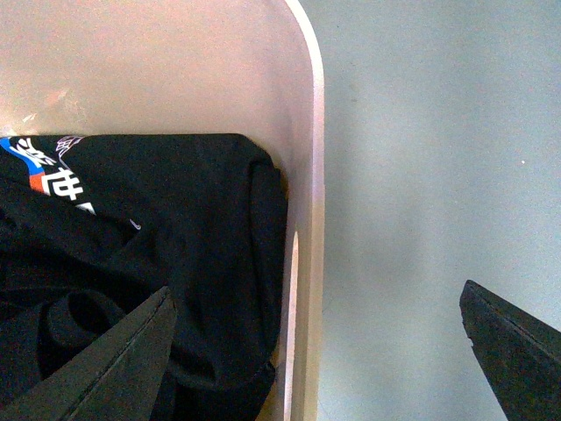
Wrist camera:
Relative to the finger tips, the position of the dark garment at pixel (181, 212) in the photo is higher.
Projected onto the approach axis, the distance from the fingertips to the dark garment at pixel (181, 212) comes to 4.6 inches.
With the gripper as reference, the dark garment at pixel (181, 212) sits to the left.
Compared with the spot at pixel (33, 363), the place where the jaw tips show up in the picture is higher.
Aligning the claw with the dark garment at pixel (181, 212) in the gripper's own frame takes 2.8 inches left and 1.6 inches down.
